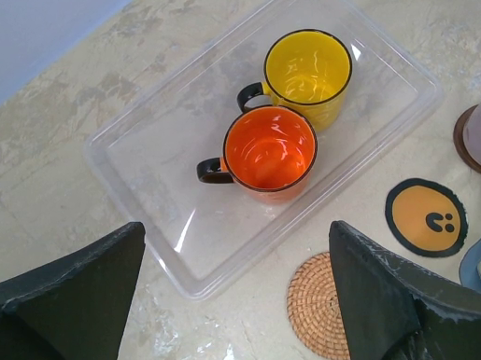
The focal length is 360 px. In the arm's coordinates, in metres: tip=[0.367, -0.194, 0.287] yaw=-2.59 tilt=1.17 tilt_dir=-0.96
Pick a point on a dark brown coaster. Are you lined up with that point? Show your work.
Dark brown coaster: pixel (458, 133)
Spot straight below the gripper: (277, 270)
Error right in the image ~ 0.210 m
Error up in the image ~ 0.147 m
Image right, in the arm's axes = (cos(yaw), sin(yaw)) = (cos(-2.59), sin(-2.59)) = (-0.852, -0.524)
Image up, in the arm's axes = (-sin(yaw), cos(yaw)) = (0.524, -0.852)
Move = error right * image right + error up * image up = 0.210 * (-0.852, -0.524) + 0.147 * (0.524, -0.852) = (-0.102, -0.235) m
Goal = tip + move = (0.367, -0.194) + (-0.102, -0.235) = (0.265, -0.429) m
Distance to move = sqrt((-0.102)**2 + (-0.235)**2) = 0.256 m
Lined up (within 0.02 m)? 0.256 >= 0.02, so no
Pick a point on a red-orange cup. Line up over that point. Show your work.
Red-orange cup: pixel (271, 143)
Spot straight below the gripper: (277, 270)
Error right in the image ~ -0.003 m
Error up in the image ~ 0.139 m
Image right, in the arm's axes = (cos(yaw), sin(yaw)) = (cos(-2.59), sin(-2.59)) = (-0.852, -0.524)
Image up, in the arm's axes = (-sin(yaw), cos(yaw)) = (0.524, -0.852)
Move = error right * image right + error up * image up = -0.003 * (-0.852, -0.524) + 0.139 * (0.524, -0.852) = (0.075, -0.117) m
Goal = tip + move = (0.367, -0.194) + (0.075, -0.117) = (0.442, -0.311) m
Distance to move = sqrt(0.075**2 + (-0.117)**2) = 0.139 m
Lined up to begin with (within 0.02 m)? 0.139 >= 0.02, so no
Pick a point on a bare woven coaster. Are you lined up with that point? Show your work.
Bare woven coaster: pixel (312, 301)
Spot straight below the gripper: (277, 270)
Error right in the image ~ 0.035 m
Error up in the image ~ -0.032 m
Image right, in the arm's axes = (cos(yaw), sin(yaw)) = (cos(-2.59), sin(-2.59)) = (-0.852, -0.524)
Image up, in the arm's axes = (-sin(yaw), cos(yaw)) = (0.524, -0.852)
Move = error right * image right + error up * image up = 0.035 * (-0.852, -0.524) + (-0.032) * (0.524, -0.852) = (-0.047, 0.009) m
Goal = tip + move = (0.367, -0.194) + (-0.047, 0.009) = (0.320, -0.185) m
Distance to move = sqrt((-0.047)**2 + 0.009**2) = 0.048 m
Lined up (within 0.02 m)? 0.048 >= 0.02, so no
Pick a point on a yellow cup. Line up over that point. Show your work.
Yellow cup: pixel (308, 65)
Spot straight below the gripper: (277, 270)
Error right in the image ~ 0.044 m
Error up in the image ~ 0.228 m
Image right, in the arm's axes = (cos(yaw), sin(yaw)) = (cos(-2.59), sin(-2.59)) = (-0.852, -0.524)
Image up, in the arm's axes = (-sin(yaw), cos(yaw)) = (0.524, -0.852)
Move = error right * image right + error up * image up = 0.044 * (-0.852, -0.524) + 0.228 * (0.524, -0.852) = (0.082, -0.217) m
Goal = tip + move = (0.367, -0.194) + (0.082, -0.217) = (0.449, -0.411) m
Distance to move = sqrt(0.082**2 + (-0.217)**2) = 0.232 m
Lined up to begin with (within 0.02 m)? 0.232 >= 0.02, so no
